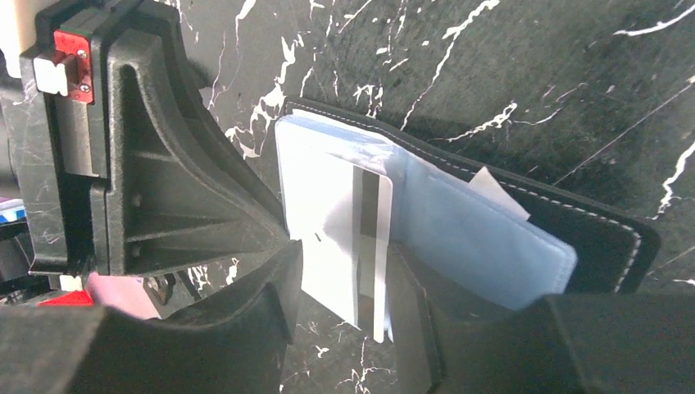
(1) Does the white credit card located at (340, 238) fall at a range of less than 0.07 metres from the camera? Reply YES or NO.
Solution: NO
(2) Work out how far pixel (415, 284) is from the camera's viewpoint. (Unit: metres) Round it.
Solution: 0.09
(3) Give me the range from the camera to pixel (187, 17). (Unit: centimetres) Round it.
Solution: 22
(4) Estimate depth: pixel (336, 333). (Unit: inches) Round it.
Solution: 9
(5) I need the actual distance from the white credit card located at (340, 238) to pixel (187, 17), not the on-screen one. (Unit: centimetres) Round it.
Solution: 18
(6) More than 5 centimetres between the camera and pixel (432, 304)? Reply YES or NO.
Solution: YES
